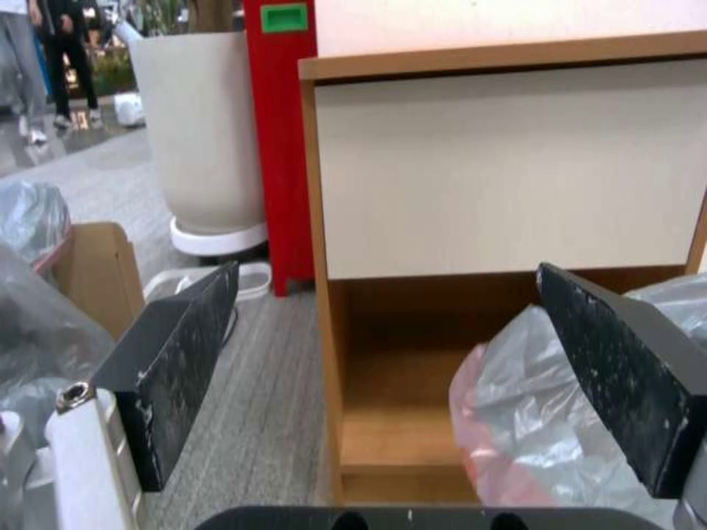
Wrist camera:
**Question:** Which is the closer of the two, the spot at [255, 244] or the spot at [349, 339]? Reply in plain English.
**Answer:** I'd say the spot at [349, 339].

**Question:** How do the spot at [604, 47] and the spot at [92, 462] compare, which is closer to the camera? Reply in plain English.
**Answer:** The spot at [92, 462] is nearer the lens.

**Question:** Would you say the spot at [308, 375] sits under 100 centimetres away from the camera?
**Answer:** Yes

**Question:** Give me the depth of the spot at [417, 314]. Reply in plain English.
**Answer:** Approximately 72.0 centimetres.

